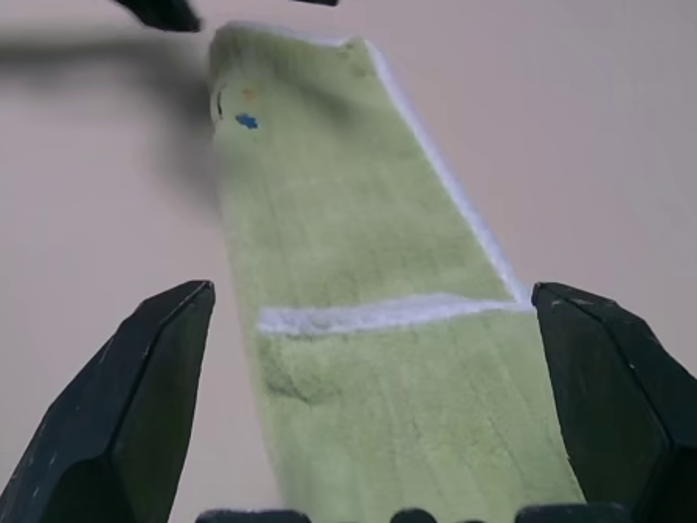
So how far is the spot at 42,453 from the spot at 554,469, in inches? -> Around 7.1 inches
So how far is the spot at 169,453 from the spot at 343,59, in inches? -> Around 12.8 inches
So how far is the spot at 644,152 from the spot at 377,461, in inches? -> Around 10.4 inches
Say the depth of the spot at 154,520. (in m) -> Around 0.089 meters
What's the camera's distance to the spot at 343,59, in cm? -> Around 38.2 centimeters
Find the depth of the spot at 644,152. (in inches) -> Around 14.5 inches
